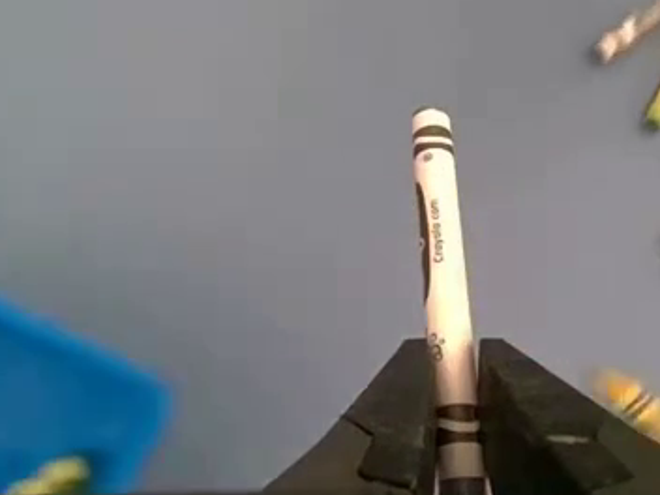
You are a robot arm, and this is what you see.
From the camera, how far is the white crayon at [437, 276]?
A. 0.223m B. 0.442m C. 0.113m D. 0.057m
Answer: C
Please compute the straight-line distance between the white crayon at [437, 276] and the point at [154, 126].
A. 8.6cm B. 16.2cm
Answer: B
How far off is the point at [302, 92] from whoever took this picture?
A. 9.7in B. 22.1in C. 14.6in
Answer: A
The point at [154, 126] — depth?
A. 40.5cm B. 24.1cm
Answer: B
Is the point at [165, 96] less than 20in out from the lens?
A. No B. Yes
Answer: B
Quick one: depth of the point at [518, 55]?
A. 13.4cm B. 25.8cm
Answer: B
